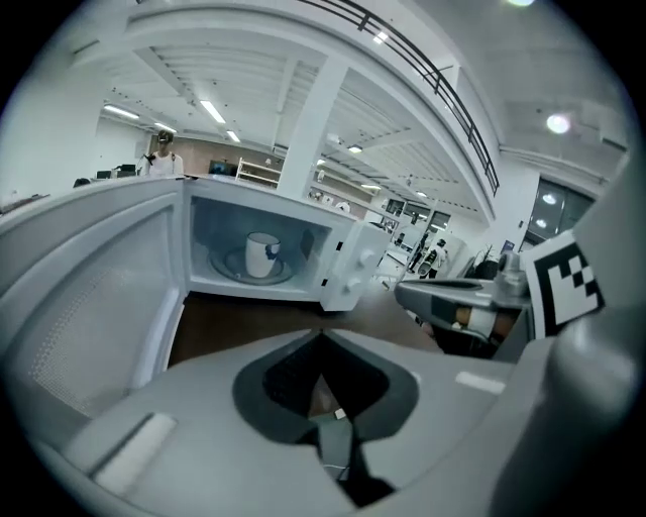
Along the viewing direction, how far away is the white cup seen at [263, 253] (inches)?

I'd say 12.3 in.

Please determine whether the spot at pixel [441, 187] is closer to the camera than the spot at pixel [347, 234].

no

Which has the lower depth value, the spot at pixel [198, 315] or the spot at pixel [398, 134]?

It looks like the spot at pixel [198, 315] is nearer.

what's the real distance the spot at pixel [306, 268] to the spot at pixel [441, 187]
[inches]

Looks like 181.4 in.

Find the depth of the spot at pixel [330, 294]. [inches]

Depth: 14.4 in.

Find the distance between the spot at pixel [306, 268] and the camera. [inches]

It's roughly 15.9 in from the lens.

